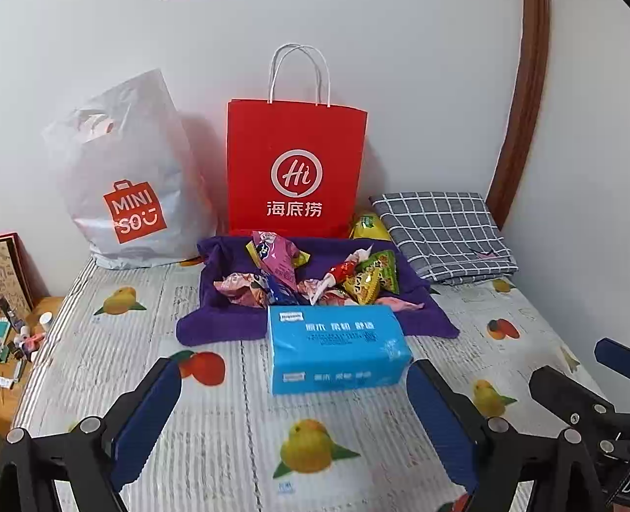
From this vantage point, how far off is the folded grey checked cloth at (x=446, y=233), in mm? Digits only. 627
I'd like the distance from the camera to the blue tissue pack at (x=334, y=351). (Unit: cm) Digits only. 29.9
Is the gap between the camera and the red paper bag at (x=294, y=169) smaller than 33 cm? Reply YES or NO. NO
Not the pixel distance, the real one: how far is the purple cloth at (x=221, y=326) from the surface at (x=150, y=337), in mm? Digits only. 103
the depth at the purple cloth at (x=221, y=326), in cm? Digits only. 35.1
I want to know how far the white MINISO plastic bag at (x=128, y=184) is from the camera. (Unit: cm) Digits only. 38.0
